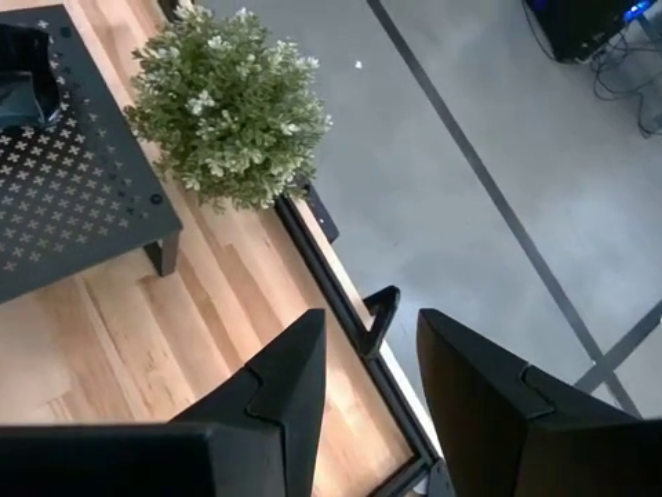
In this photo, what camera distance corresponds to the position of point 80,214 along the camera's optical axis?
34.0cm

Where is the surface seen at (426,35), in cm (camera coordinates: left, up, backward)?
(-46.0, 102.3, -213.5)

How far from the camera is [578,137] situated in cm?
227.2

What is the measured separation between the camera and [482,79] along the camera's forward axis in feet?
7.09

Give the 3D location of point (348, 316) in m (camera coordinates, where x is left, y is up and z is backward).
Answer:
(-0.021, -0.083, -0.545)

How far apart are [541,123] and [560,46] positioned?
1.918 feet

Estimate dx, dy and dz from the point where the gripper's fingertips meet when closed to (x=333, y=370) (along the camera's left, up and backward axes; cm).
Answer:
(0.9, -12.5, -41.8)

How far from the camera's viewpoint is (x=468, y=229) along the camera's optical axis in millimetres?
1802

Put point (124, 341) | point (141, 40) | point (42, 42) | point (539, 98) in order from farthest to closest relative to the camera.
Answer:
point (539, 98)
point (141, 40)
point (124, 341)
point (42, 42)

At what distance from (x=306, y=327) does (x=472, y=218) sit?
1.84 metres

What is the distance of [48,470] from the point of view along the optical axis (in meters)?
0.04

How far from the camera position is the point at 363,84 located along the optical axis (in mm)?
1879

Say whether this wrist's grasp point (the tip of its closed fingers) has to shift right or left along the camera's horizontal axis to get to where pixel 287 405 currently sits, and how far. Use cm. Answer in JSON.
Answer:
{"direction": "left", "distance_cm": 1.8}

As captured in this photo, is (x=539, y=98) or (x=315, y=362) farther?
(x=539, y=98)

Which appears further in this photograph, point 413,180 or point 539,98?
point 539,98

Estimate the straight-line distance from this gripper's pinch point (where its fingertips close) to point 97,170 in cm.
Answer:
32.6

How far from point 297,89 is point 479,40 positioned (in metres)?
2.20

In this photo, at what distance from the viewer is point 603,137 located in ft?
7.71

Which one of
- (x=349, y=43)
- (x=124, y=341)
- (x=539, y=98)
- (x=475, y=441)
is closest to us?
(x=475, y=441)

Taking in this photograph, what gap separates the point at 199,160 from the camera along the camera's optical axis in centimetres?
38.6

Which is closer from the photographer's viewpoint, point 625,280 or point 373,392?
point 373,392

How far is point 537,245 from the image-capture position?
1907mm

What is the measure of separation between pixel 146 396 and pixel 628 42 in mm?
3086

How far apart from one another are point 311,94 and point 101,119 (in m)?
0.18

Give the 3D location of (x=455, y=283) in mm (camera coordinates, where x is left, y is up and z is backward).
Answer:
(-472, -133, -1685)

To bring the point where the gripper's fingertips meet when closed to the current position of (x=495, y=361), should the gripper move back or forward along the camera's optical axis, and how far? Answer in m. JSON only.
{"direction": "back", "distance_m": 0.034}

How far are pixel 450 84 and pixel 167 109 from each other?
1.92 metres
